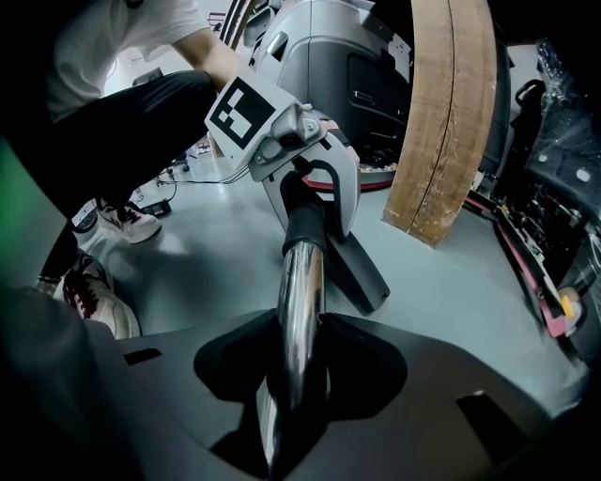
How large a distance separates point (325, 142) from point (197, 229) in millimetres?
353

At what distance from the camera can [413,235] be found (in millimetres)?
286

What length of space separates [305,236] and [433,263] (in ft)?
0.962

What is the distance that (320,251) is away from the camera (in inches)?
4.59

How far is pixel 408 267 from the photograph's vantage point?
22.7 cm

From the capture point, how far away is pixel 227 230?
0.308m

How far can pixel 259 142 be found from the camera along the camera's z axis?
12.4 cm

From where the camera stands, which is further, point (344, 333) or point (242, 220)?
point (242, 220)

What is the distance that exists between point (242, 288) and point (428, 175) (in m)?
0.396

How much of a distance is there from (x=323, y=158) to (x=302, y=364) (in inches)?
6.62

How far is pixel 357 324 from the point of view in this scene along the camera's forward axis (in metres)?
0.070

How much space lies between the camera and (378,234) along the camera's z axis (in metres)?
0.295

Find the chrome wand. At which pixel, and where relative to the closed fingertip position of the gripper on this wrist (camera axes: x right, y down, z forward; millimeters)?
[300, 301], offset (5, -12, -14)

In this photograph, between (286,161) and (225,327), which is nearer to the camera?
(225,327)

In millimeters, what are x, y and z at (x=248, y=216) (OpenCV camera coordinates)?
(-140, -65, 352)

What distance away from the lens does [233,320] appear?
77mm

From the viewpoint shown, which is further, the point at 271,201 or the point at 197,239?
the point at 197,239

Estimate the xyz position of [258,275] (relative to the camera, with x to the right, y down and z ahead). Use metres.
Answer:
(-0.070, 0.055, 0.220)
